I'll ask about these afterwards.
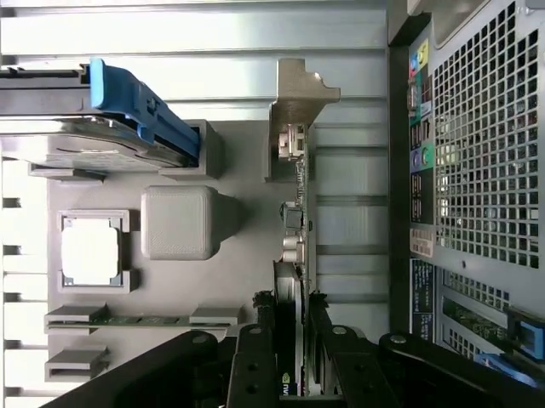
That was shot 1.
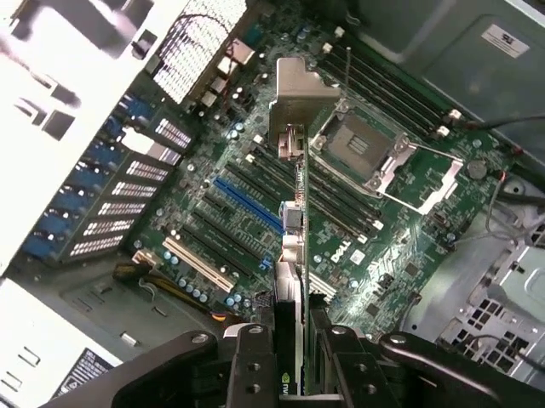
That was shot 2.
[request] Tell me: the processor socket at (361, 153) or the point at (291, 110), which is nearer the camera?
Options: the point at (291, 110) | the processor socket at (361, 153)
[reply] the point at (291, 110)
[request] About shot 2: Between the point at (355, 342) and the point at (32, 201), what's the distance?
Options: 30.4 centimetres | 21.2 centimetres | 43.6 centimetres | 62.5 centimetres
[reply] 21.2 centimetres
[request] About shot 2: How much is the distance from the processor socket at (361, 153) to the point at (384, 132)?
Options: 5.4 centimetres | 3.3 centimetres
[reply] 3.3 centimetres
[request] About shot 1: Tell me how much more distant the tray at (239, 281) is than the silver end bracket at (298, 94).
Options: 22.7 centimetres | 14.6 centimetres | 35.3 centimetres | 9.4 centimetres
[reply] 14.6 centimetres
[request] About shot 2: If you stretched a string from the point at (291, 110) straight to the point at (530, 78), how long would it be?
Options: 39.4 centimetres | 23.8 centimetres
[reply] 23.8 centimetres
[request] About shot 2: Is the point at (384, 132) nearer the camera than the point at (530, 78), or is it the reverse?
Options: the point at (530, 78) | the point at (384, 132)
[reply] the point at (530, 78)
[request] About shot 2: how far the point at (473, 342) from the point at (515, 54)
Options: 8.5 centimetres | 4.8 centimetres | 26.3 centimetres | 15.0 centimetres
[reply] 26.3 centimetres
